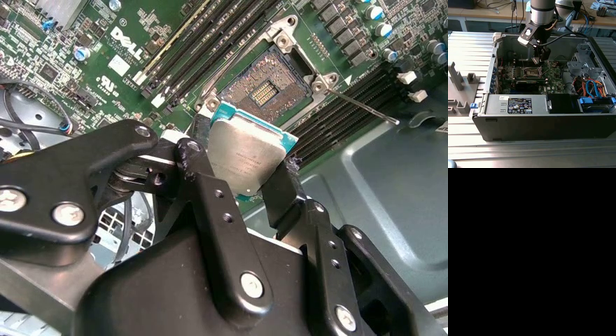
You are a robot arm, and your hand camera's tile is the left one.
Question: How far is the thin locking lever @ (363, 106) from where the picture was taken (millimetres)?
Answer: 231 millimetres.

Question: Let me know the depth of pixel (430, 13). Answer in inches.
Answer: 7.6 inches.

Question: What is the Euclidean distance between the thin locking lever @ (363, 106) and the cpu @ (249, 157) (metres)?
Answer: 0.145 metres.

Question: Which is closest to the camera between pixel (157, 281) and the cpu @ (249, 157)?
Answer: Pixel (157, 281).

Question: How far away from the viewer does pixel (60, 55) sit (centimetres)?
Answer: 21.0 centimetres.

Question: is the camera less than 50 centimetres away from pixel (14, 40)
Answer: Yes.

